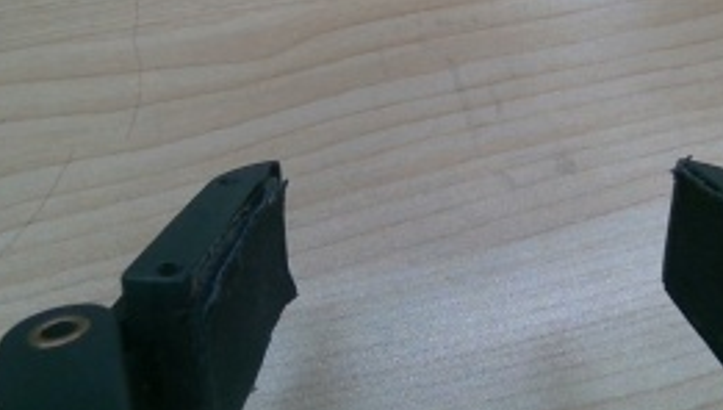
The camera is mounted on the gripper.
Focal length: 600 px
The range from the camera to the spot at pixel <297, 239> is 15.2cm.
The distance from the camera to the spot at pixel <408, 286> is 14.6cm.
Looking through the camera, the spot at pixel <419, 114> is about 16.7cm away.
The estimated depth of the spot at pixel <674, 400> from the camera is 13.1cm.
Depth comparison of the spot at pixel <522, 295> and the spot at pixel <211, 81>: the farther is the spot at pixel <211, 81>.
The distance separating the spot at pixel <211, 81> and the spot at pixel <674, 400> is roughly 14.4cm.
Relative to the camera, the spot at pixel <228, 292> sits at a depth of 7.7cm.
